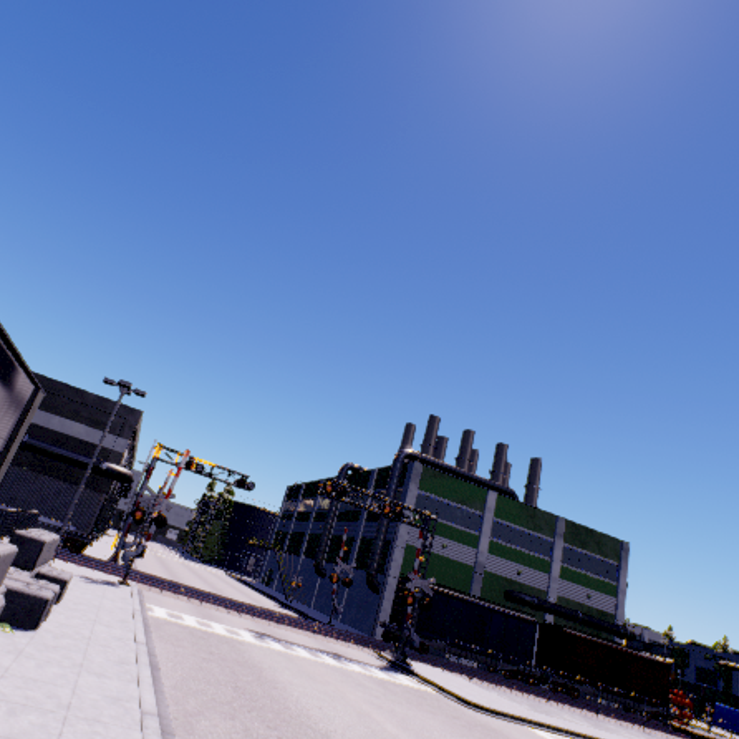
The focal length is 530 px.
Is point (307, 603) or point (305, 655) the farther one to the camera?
point (307, 603)

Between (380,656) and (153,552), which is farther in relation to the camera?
(153,552)

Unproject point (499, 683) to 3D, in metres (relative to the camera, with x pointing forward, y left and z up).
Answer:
(36.70, -8.55, -21.34)

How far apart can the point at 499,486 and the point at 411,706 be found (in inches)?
1333

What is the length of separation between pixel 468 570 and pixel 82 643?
132ft

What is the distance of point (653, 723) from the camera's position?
152 ft

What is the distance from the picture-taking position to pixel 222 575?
70849 mm

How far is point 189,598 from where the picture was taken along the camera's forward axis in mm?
29393

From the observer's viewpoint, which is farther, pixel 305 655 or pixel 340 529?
pixel 340 529

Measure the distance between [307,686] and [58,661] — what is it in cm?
950

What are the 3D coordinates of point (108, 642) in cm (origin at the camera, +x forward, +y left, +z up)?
(1340, 703, -734)

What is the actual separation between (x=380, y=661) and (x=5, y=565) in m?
25.5

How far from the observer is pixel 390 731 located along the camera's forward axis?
15.2 m

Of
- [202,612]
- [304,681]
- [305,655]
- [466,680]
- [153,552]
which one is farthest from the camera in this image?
[153,552]

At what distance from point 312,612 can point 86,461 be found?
26.8 metres

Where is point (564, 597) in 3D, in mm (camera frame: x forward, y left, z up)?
(51188, -17688, -21308)

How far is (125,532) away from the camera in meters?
35.6

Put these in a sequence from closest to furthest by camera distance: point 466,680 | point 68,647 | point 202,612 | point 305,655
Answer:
point 68,647 → point 305,655 → point 202,612 → point 466,680

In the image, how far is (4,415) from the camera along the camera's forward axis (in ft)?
51.1

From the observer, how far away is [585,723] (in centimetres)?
3484

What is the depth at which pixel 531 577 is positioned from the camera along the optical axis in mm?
50260

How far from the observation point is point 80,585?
831 inches

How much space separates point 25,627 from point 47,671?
3192mm
